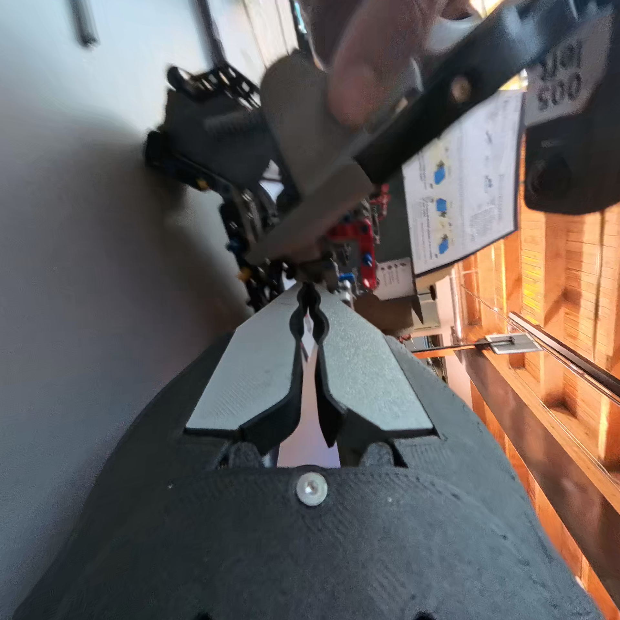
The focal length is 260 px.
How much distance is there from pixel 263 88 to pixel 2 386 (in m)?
0.12

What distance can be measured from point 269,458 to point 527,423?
18.349ft

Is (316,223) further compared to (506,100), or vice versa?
(506,100)

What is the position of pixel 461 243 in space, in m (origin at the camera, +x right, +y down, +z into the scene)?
(0.312, -0.136, 0.535)

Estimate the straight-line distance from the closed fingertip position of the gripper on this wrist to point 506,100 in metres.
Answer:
0.65

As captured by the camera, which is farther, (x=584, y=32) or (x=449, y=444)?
(x=584, y=32)

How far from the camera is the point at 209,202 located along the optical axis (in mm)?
158

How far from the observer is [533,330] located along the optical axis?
4.23 meters

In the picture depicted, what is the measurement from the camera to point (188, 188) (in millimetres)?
142

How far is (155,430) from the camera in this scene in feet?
0.21

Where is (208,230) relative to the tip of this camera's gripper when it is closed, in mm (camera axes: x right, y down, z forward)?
(-59, -33, 1)

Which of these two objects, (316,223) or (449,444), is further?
(316,223)

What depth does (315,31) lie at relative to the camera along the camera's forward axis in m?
0.10

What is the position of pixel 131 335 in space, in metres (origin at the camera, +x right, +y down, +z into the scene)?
(-0.067, 0.010, 0.097)

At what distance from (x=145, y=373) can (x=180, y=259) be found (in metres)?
0.06

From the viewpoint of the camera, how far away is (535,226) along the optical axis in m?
4.22

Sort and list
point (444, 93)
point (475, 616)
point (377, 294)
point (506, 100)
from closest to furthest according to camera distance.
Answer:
point (475, 616)
point (444, 93)
point (377, 294)
point (506, 100)

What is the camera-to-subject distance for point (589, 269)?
3.44 m

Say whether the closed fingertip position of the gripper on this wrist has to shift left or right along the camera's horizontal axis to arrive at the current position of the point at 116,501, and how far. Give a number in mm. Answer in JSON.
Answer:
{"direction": "left", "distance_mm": 38}

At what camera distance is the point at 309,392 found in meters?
0.28

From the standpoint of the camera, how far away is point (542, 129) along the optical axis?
5.11 inches

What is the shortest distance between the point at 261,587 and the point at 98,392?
7.7cm

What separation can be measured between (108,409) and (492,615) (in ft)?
0.34

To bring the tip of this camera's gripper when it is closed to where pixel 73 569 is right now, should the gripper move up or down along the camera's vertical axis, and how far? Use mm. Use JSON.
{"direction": "down", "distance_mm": 57}

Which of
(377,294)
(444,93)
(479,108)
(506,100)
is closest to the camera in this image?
(444,93)

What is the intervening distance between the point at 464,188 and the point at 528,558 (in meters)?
0.59

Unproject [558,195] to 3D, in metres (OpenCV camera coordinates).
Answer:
(0.126, -0.058, 0.132)
